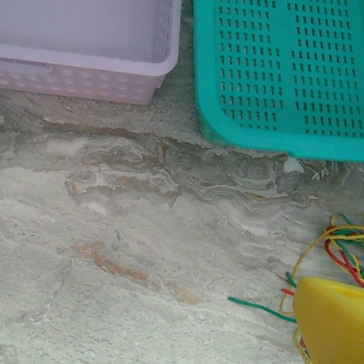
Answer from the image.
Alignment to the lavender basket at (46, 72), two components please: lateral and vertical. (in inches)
left by 3.0 in, up by 2.0 in
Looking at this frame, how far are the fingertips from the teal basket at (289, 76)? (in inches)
12.3 in
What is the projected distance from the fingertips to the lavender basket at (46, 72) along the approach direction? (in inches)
6.9 in
